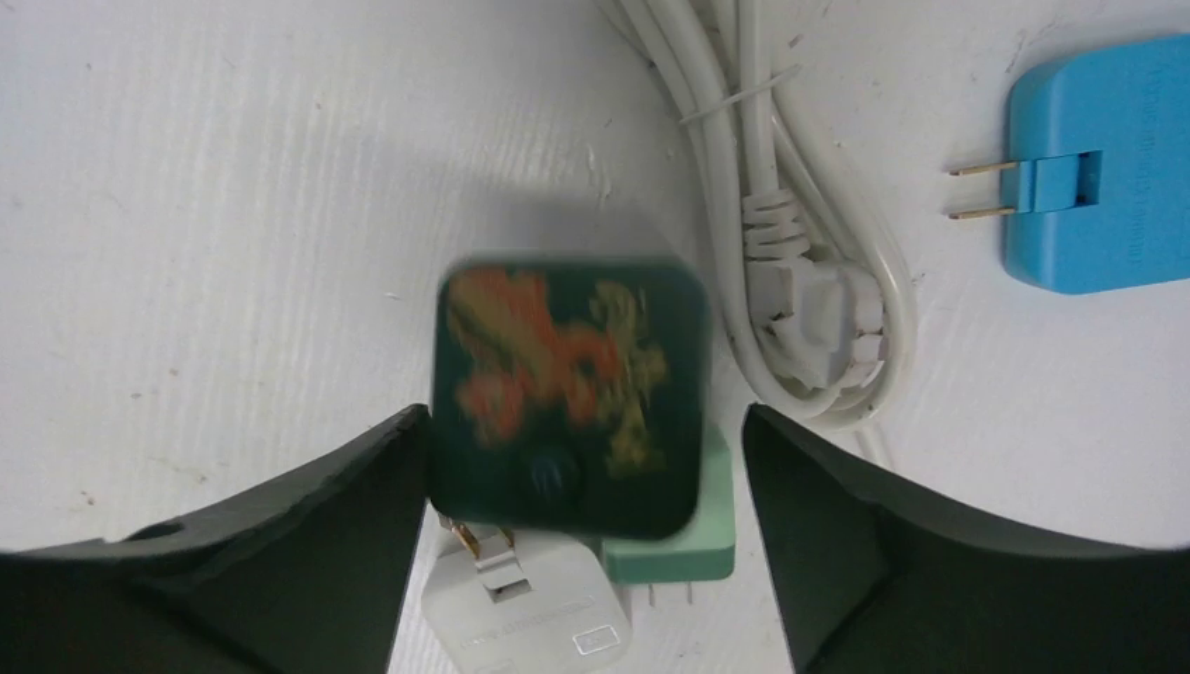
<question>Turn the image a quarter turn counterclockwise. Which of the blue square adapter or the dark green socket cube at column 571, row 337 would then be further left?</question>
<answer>The blue square adapter</answer>
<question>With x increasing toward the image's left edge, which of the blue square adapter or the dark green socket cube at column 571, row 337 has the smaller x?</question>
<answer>The blue square adapter</answer>
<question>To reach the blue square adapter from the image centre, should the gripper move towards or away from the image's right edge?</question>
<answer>Towards</answer>
